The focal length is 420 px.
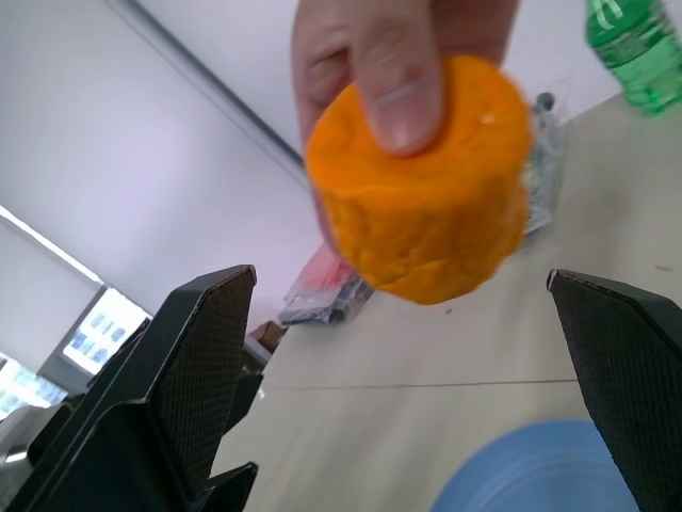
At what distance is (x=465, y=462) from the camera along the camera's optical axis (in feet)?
1.020

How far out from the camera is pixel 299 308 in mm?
775

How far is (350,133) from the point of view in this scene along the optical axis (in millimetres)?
103

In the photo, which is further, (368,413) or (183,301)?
(368,413)

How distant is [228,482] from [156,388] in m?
0.170

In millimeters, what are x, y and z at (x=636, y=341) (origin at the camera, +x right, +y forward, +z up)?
(51, 71, -15)

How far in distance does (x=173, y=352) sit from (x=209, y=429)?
1.8cm

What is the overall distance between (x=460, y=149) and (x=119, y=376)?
0.252 ft

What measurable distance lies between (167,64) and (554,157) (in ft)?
3.181

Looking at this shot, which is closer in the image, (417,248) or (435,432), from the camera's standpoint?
(417,248)

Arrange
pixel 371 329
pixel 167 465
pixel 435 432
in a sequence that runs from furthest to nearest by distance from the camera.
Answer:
pixel 371 329 > pixel 435 432 > pixel 167 465

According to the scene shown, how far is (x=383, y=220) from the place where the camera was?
0.093m

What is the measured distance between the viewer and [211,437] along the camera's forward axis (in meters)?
0.073

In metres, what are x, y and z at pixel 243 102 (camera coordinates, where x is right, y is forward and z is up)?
(-0.239, 1.084, 0.395)

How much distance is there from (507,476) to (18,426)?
0.306 metres

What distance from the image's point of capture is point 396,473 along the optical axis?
0.358 metres

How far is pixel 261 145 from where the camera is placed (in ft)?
3.783

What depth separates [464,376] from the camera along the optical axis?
37.2cm

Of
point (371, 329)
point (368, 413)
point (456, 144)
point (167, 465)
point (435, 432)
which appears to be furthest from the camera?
point (371, 329)

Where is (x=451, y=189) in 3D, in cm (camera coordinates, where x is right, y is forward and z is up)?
(2.4, 8.7, 1.4)

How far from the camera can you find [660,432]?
66mm

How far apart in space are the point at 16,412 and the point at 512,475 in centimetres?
31.9

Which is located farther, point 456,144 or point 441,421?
point 441,421
